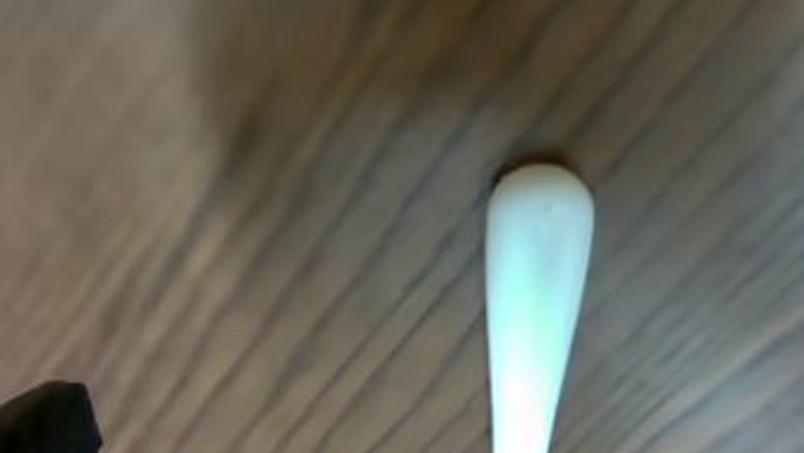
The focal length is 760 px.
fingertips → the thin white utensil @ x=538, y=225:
72 millimeters.
